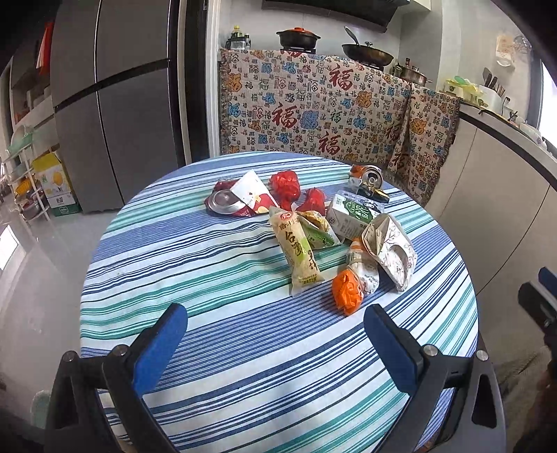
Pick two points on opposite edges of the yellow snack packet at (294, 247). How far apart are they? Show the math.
Physical size ~ 9.4 cm
Opposite edges: (282, 209), (308, 287)
Apparent size = sqrt((308 - 282)**2 + (287 - 209)**2) = 82 px
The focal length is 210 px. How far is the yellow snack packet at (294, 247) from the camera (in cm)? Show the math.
Depth = focal length * physical size / apparent size = 210 * 9.4 / 82 = 24.1 cm
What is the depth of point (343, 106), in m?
0.831
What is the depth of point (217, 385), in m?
0.154
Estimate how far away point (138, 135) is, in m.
0.785
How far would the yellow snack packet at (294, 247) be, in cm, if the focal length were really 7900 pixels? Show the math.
Depth = focal length * physical size / apparent size = 7900 * 9.4 / 82 = 905.6 cm
